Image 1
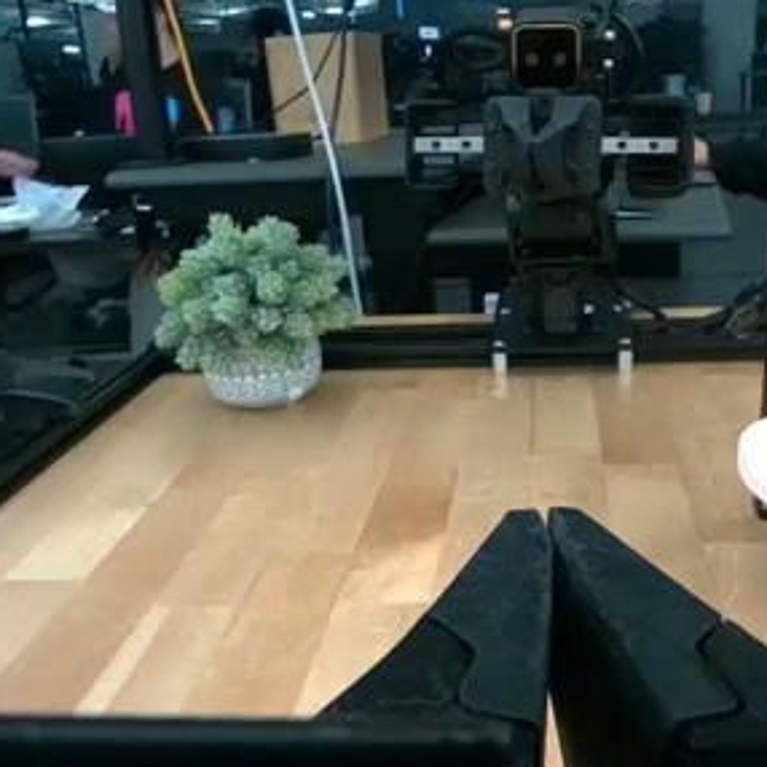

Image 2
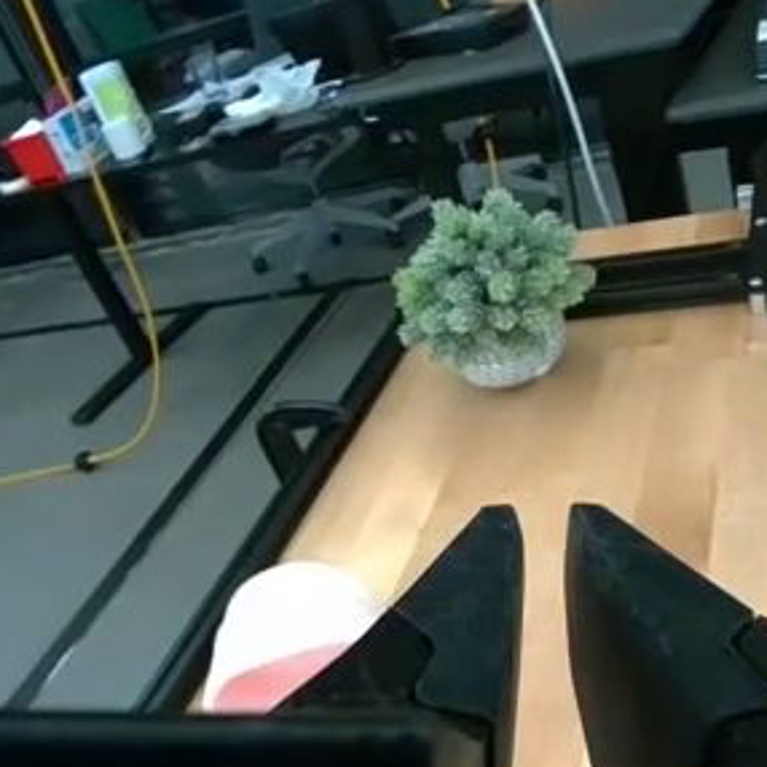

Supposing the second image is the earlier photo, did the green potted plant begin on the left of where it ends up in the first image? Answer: no
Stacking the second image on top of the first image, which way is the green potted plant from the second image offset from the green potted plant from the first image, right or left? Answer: right
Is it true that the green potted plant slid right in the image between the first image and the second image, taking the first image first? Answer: yes
